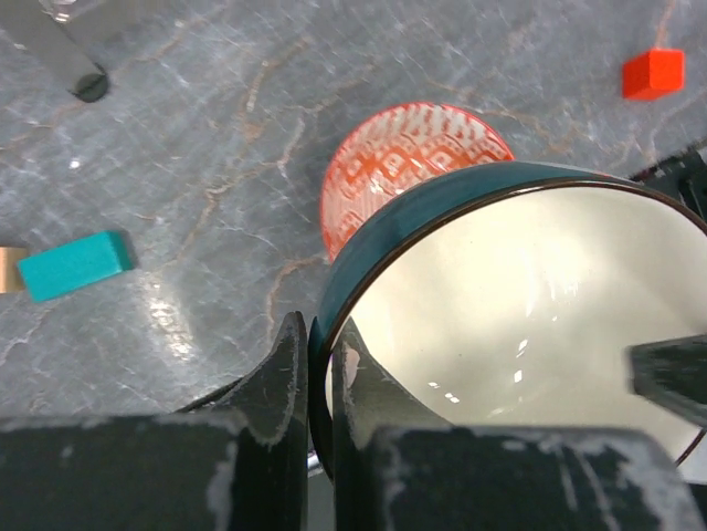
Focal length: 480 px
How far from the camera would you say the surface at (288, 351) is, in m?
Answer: It's 0.110 meters away.
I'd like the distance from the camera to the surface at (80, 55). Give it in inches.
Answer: Approximately 9.9 inches.
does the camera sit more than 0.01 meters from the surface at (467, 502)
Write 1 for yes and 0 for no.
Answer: 1
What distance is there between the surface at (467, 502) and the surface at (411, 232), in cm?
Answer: ~7.7 centimeters
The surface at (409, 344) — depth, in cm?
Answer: 16.9 centimeters.
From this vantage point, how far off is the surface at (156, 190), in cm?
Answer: 28.3 centimeters from the camera.
